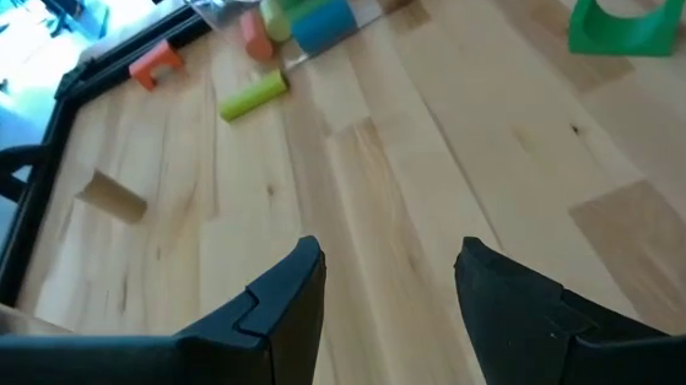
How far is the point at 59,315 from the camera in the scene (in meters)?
0.373

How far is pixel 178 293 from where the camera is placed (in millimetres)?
326

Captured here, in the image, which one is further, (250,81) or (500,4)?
(250,81)

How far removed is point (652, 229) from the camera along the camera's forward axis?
8.13 inches

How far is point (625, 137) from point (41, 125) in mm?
3527

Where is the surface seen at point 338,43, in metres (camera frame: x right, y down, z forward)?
(-0.005, -0.155, 0.412)

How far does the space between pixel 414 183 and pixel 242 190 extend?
0.158 m

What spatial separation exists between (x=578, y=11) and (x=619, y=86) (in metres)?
0.058

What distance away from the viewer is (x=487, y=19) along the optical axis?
33.9 centimetres

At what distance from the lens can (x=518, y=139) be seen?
10.57 inches

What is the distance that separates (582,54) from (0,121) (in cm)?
416.6

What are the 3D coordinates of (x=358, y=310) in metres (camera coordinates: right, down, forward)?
(0.010, 0.076, 0.254)

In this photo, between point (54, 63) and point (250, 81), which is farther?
point (54, 63)

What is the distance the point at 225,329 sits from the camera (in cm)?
6.0

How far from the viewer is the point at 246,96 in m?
0.409

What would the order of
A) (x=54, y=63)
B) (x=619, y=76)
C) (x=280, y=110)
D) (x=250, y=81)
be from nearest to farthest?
(x=619, y=76) < (x=280, y=110) < (x=250, y=81) < (x=54, y=63)

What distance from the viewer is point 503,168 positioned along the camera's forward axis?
26.2 cm

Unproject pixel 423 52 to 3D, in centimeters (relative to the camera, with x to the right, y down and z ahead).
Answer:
(7.2, -12.5, 35.2)

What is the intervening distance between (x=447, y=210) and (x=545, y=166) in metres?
0.068

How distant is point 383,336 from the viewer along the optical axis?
239 millimetres

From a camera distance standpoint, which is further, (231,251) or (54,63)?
(54,63)

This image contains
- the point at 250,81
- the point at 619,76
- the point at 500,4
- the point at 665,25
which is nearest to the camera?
the point at 665,25

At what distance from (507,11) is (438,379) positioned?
0.297 m
